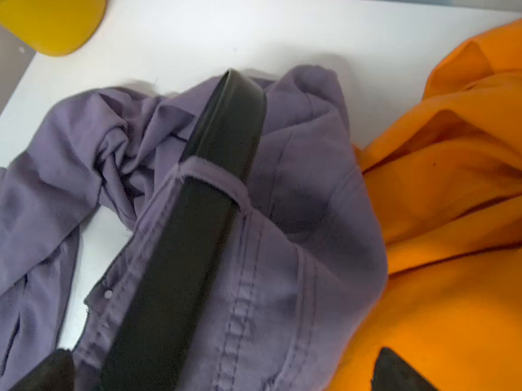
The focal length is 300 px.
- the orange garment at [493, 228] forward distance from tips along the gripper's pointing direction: 9.5 centimetres
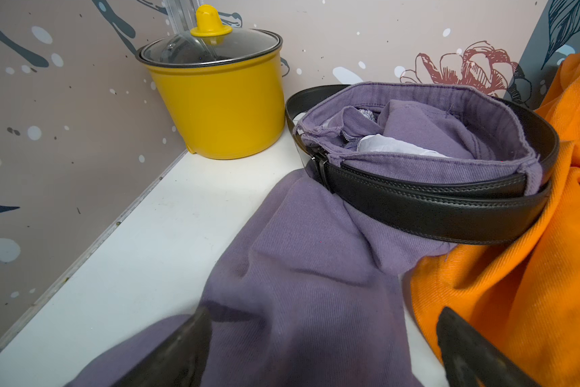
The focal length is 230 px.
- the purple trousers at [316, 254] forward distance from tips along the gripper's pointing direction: 7.6 centimetres
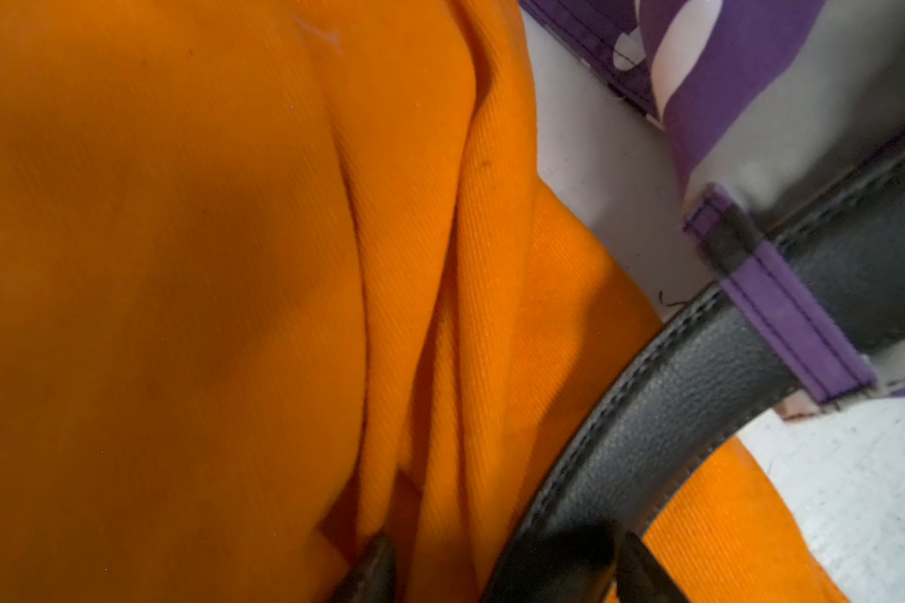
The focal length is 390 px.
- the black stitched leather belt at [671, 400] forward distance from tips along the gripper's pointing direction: 0.6 centimetres
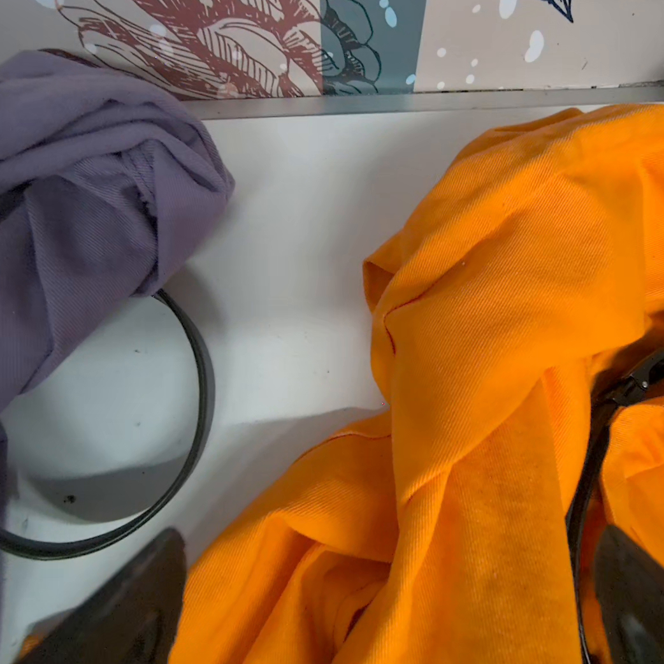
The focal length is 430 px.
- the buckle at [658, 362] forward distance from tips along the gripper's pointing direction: 14.8 centimetres
